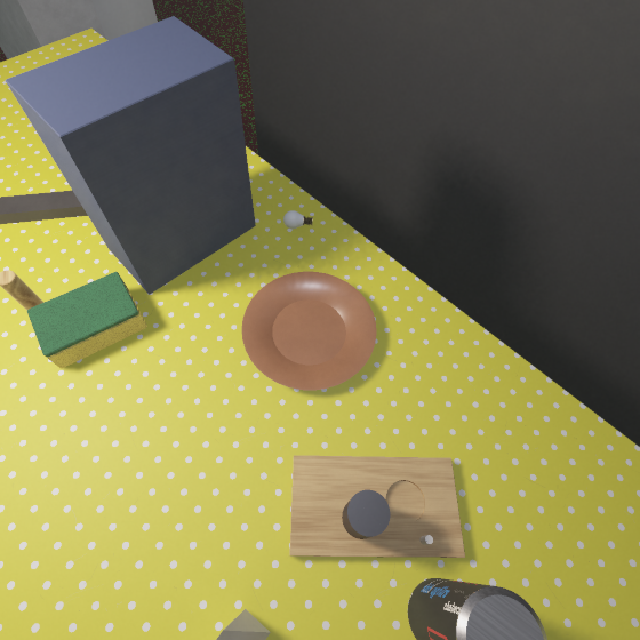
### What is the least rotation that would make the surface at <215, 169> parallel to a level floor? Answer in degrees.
90°

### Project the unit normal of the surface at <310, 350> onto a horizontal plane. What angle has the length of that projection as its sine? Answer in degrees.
0°

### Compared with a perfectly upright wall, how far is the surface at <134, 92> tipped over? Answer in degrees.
90°

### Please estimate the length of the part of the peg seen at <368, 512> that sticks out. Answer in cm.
5 cm

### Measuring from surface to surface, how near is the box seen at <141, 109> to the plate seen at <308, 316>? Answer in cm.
9 cm

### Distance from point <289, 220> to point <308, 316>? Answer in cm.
13 cm

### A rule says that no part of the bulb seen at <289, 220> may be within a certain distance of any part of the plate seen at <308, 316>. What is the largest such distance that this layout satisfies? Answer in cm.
7 cm

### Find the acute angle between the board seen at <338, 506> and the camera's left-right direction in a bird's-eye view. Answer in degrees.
0°

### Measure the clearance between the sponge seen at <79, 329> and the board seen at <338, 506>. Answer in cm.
22 cm

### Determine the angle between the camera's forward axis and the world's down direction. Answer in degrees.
30°

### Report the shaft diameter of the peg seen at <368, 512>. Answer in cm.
3 cm

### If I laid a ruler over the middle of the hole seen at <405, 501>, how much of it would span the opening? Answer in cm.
4 cm

